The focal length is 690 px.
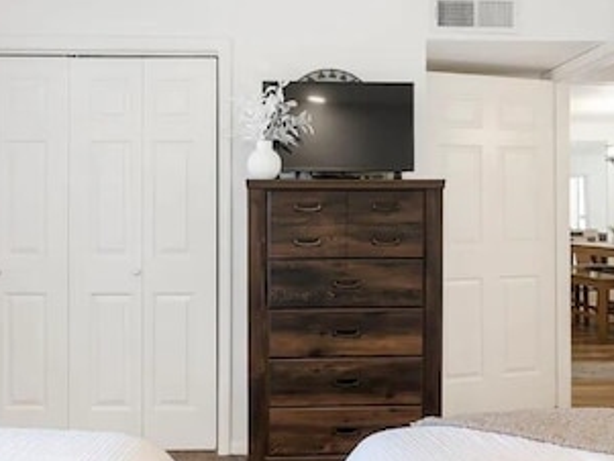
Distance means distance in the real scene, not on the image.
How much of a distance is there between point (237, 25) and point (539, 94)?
1806 millimetres

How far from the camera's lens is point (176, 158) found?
11.1 ft

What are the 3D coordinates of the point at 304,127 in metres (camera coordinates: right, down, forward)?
(-0.01, -0.48, 3.24)

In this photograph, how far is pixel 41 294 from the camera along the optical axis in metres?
3.32

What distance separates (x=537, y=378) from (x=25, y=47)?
323 centimetres

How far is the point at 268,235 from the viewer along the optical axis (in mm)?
2880

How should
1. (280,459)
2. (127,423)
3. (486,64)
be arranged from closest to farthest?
(280,459) < (127,423) < (486,64)

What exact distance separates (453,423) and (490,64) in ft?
9.36

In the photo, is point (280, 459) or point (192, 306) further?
point (192, 306)

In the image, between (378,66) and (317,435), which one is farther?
(378,66)

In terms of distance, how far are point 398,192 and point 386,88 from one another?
0.63 meters

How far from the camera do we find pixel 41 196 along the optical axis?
10.9 feet

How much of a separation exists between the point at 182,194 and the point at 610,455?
2422 millimetres

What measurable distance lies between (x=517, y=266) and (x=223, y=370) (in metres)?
1.75

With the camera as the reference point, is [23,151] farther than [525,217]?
No

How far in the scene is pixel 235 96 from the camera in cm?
335

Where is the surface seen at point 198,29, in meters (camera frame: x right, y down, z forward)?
(-0.53, -0.98, 3.33)

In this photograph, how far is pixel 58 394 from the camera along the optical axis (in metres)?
3.34

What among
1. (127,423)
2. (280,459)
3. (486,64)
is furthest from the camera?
(486,64)

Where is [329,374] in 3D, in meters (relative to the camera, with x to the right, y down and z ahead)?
(0.09, 0.61, 2.90)

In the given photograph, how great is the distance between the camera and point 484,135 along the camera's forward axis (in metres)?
3.87

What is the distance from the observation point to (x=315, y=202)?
2.90 metres

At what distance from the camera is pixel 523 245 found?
394cm
